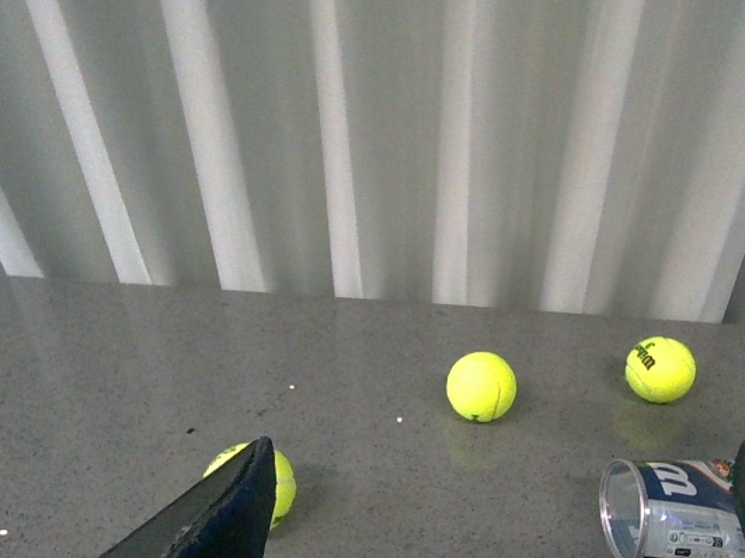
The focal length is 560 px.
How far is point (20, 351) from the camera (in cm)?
62.6
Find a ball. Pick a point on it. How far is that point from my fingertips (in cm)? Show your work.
Where the fingertips would meet: at (497, 462), depth ≈ 10.2 cm
Ball: at (481, 384), depth ≈ 52.3 cm
Ahead = object depth − fingertip depth = 52.3 − 10.2 = 42.1 cm
Right of the fingertips ≈ 2.2 cm
Down from the fingertips ≈ 1.6 cm
Total distance = √(ahead² + right² + down²) = √(42.1² + 2.2² + 1.6²) = 42.2 cm
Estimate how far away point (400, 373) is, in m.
0.621
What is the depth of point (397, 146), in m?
0.677
